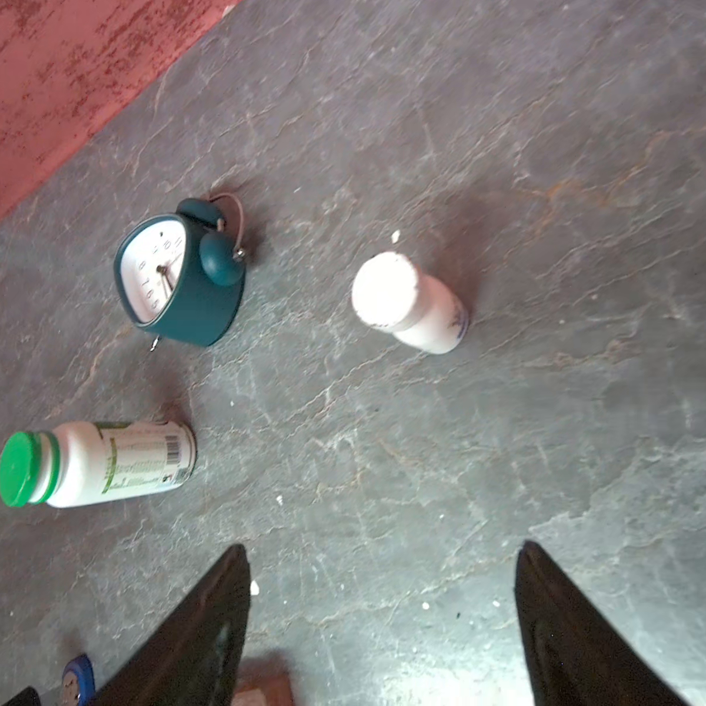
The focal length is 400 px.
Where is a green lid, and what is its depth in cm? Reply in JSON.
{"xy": [21, 457], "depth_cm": 22.9}
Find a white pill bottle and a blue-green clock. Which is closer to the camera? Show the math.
White pill bottle: pixel (87, 462), depth ≈ 24.4 cm
Blue-green clock: pixel (178, 260), depth ≈ 28.3 cm
Comparison: 24.4 < 28.3
Answer: white pill bottle
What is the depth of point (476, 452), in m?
0.212
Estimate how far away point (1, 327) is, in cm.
53.1
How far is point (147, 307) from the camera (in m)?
0.289
